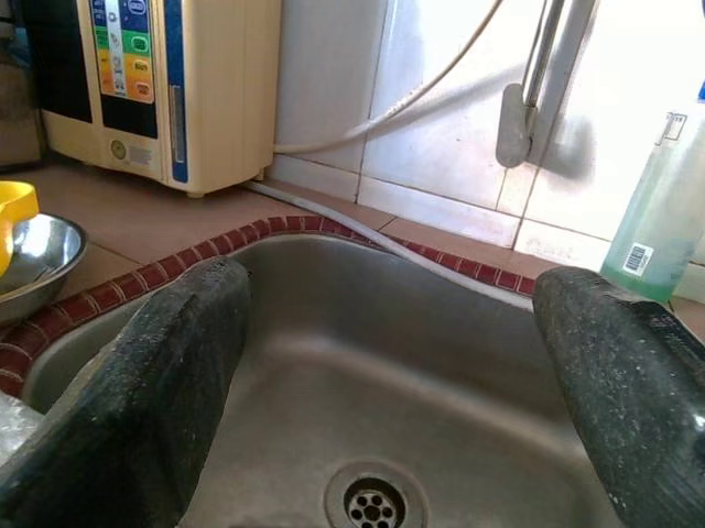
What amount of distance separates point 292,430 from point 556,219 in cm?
34.3

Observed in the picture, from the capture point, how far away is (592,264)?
0.452 metres

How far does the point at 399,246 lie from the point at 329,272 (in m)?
0.083

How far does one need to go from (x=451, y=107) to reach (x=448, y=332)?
237 millimetres

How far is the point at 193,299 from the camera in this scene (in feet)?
0.243

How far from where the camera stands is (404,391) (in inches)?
18.44

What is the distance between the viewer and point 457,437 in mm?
433

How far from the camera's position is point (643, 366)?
0.065 meters

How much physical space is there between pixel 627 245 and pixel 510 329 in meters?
0.126

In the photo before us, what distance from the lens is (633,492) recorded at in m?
0.066

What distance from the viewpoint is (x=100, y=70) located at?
0.421 m

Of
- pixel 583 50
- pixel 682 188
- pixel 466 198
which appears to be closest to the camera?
pixel 682 188

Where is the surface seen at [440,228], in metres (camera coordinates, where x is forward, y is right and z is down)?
(0.508, 0.104, -0.035)

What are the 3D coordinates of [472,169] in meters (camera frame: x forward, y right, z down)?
(0.475, 0.133, -0.096)

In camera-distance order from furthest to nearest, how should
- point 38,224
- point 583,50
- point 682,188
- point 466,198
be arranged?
point 466,198 > point 583,50 > point 682,188 > point 38,224

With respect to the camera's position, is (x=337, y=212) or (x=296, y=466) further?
(x=337, y=212)

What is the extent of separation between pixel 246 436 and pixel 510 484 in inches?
9.66

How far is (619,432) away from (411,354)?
405mm

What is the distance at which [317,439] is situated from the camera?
415 mm

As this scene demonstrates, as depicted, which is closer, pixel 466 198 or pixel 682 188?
pixel 682 188

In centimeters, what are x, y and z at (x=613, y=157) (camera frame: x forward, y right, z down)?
(41.7, 25.3, -9.6)

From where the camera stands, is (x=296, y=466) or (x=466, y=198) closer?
(x=296, y=466)

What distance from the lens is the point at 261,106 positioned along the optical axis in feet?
1.606
